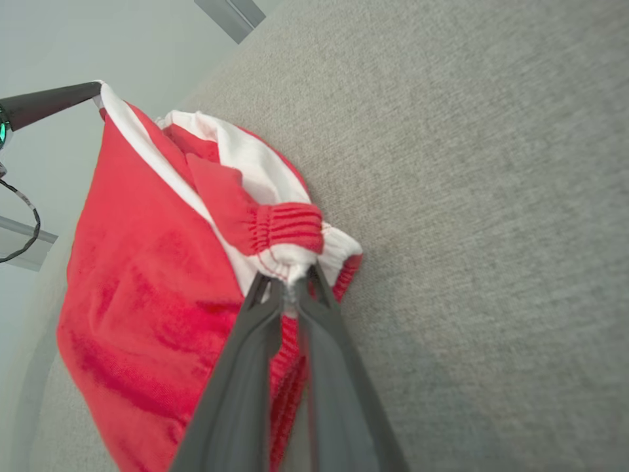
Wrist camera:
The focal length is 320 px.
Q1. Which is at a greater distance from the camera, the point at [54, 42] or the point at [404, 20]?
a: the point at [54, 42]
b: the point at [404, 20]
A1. a

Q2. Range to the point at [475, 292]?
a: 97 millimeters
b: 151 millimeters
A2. a

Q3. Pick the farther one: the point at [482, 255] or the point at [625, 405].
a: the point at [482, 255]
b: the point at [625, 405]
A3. a

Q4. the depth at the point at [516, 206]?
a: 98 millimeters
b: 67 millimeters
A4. a

